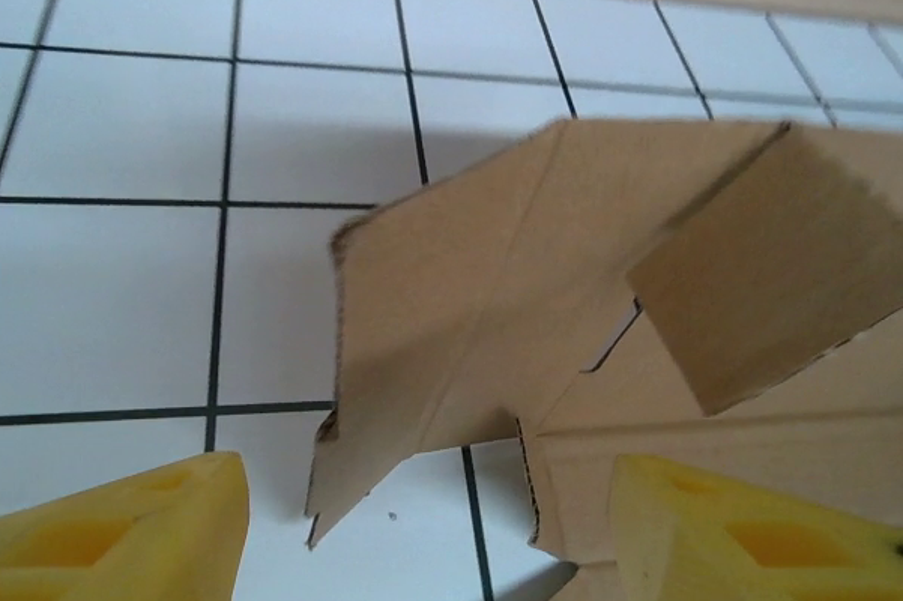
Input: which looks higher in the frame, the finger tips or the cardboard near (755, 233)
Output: the cardboard near (755, 233)
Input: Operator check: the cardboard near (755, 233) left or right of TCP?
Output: right
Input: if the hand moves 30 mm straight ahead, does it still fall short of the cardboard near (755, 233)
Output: yep
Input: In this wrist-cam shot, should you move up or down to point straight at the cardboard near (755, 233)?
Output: up
